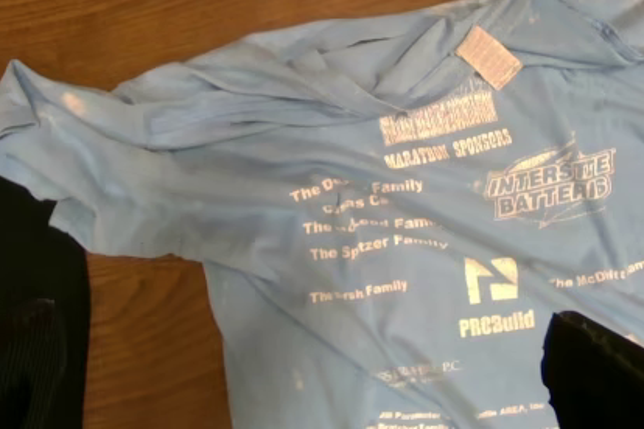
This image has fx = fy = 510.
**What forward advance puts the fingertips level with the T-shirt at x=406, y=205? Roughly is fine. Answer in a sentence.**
Looking down the gripper's axis, the fingertips are behind the T-shirt at x=406, y=205 by 252 mm.

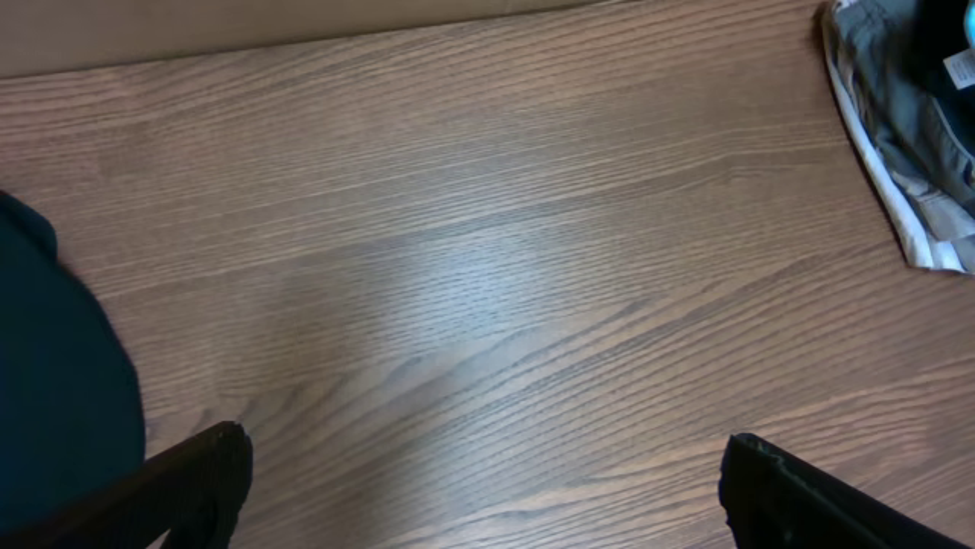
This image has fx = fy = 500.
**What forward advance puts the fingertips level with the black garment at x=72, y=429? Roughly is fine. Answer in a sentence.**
Looking down the gripper's axis, the fingertips are behind the black garment at x=72, y=429 by 167 mm.

